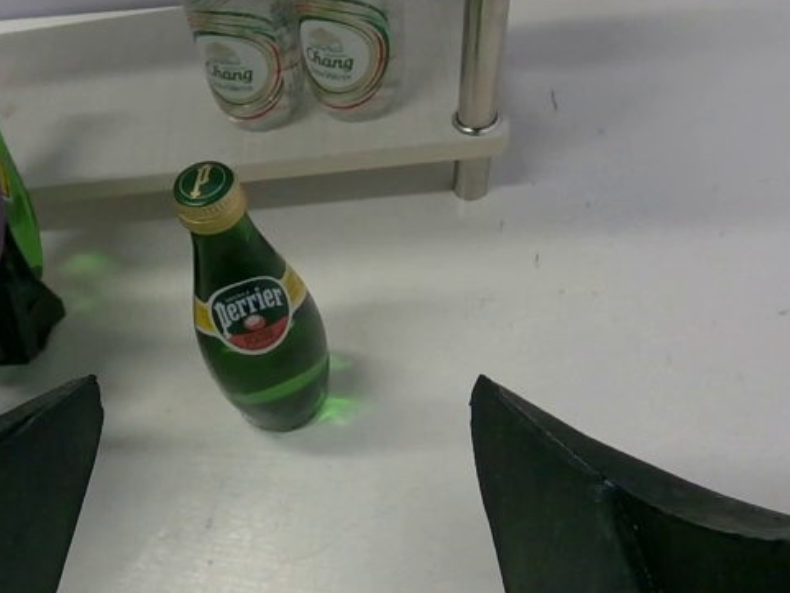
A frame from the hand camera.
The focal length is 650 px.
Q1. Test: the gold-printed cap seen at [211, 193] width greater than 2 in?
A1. Nope

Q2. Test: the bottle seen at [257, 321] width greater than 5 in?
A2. Nope

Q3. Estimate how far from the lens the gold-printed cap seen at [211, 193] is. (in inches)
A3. That's 9.9 in.

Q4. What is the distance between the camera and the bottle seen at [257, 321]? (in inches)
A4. It's about 11.8 in away.

